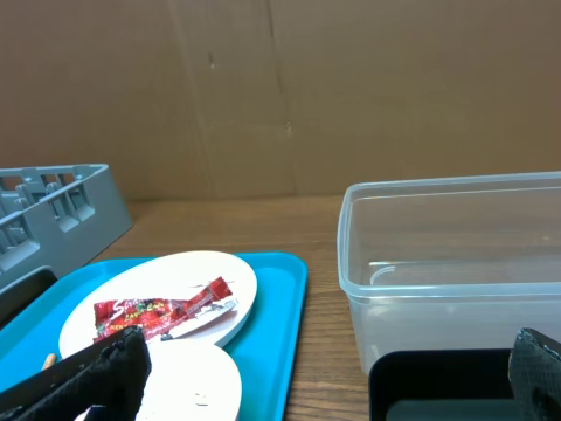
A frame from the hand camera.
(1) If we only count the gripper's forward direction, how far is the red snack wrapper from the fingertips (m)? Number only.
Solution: 0.214
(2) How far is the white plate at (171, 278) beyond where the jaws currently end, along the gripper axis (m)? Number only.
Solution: 0.287
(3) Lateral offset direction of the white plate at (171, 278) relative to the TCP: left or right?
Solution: left
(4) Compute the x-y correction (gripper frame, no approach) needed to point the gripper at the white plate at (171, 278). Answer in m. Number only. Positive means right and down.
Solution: -0.180, 0.181
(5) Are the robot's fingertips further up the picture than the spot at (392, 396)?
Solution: yes
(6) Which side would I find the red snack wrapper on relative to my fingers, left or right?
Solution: left
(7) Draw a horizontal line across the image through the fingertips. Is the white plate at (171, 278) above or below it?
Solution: above
